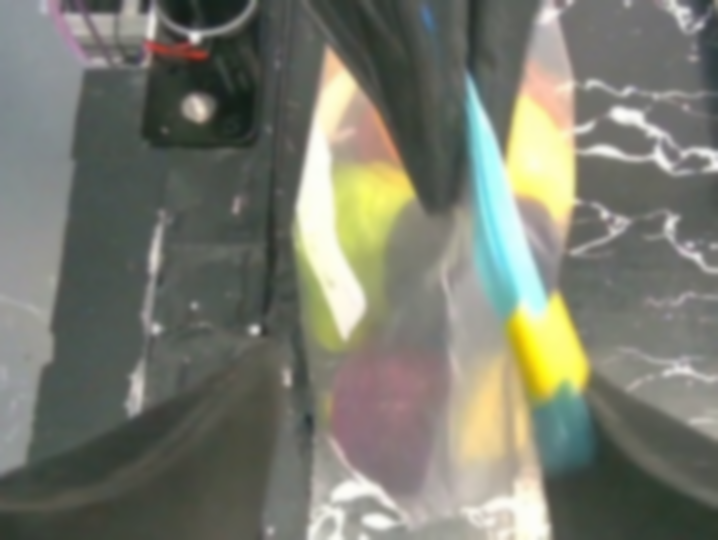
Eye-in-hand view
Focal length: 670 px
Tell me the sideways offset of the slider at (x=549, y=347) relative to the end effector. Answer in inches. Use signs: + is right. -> +1
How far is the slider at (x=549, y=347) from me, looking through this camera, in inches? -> 4
